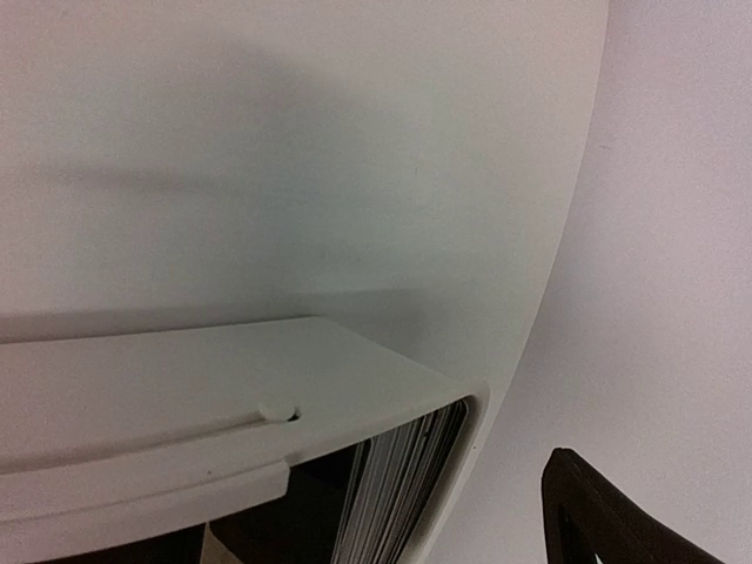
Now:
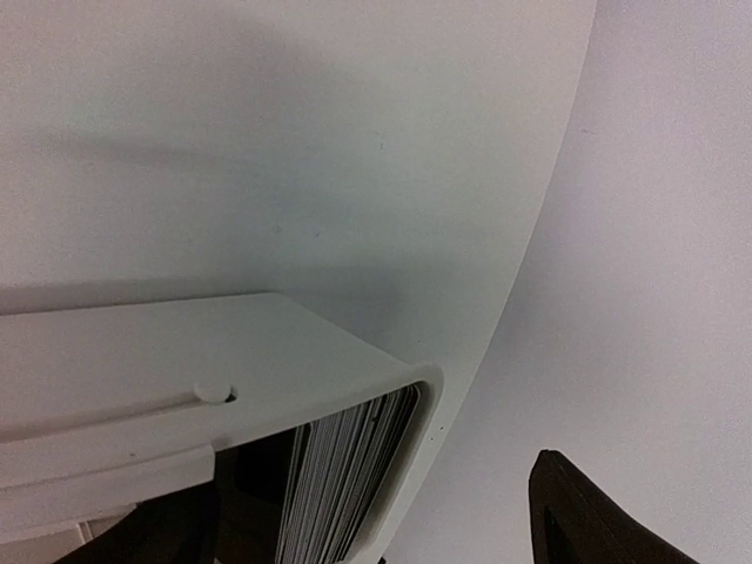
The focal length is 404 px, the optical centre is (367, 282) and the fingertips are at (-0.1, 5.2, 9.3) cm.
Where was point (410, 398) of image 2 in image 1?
[459, 413]
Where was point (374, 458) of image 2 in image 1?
[424, 471]
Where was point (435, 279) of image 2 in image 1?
[466, 299]
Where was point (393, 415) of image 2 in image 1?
[443, 429]
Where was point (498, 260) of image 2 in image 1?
[526, 278]
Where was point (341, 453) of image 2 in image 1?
[395, 467]
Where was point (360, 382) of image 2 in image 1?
[415, 398]
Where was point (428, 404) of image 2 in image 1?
[475, 418]
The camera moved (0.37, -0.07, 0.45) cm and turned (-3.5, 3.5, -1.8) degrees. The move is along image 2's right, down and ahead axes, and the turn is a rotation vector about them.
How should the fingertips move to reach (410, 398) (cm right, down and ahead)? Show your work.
Match in image 1: (459, 413)
Lens distortion: too large to triangulate
Estimated depth ~ 10.2 cm
Right of the camera = (x - centre x) * depth / focal length = (410 - 367) * 10.2 / 404 = 1.1 cm
Down from the camera = (y - centre y) * depth / focal length = (398 - 282) * 10.2 / 404 = 2.9 cm
Offset = (right, down, depth) - fingertips = (1.1, 2.9, 10.2) - (-0.1, 5.2, 9.3) = (1.2, -2.3, 0.9) cm
Would closing now pinch that exact spot? no
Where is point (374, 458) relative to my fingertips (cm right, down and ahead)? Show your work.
Match in image 1: (424, 471)
Lens distortion: too large to triangulate
Estimated depth ~ 10.5 cm
Right of the camera ~ 0.2 cm
Down from the camera ~ 4.9 cm
Offset = (right, down, depth) - fingertips = (0.2, 4.9, 10.5) - (-0.1, 5.2, 9.3) = (0.3, -0.3, 1.2) cm
Would closing now pinch that exact spot? maybe
